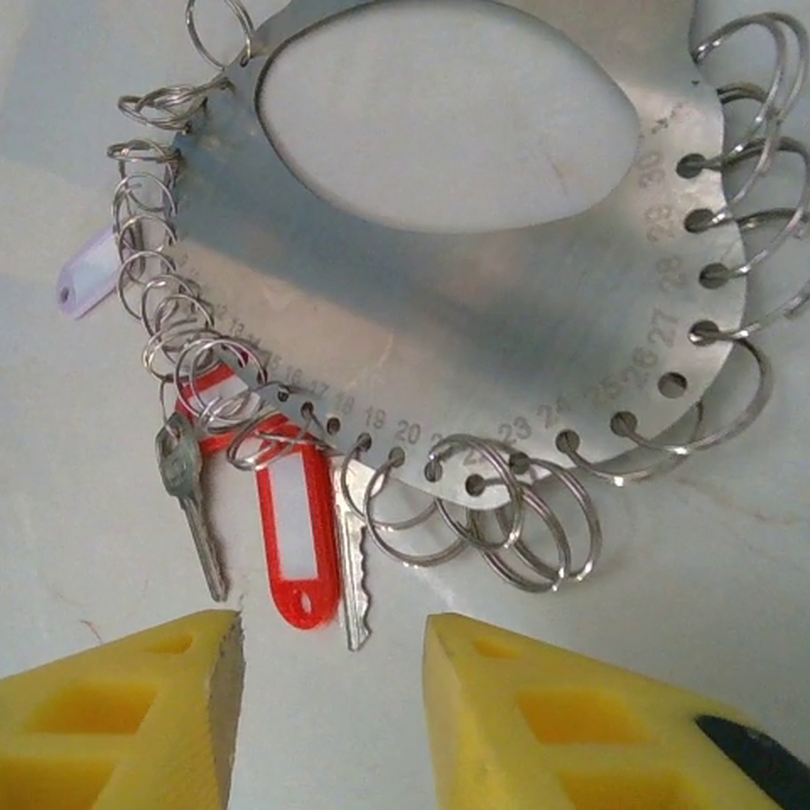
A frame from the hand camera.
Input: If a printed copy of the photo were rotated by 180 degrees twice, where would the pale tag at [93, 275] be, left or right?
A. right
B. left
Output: B. left
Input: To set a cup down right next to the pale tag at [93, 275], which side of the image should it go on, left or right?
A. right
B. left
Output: B. left
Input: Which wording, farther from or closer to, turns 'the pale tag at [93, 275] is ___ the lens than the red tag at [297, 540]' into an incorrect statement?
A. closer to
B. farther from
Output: A. closer to
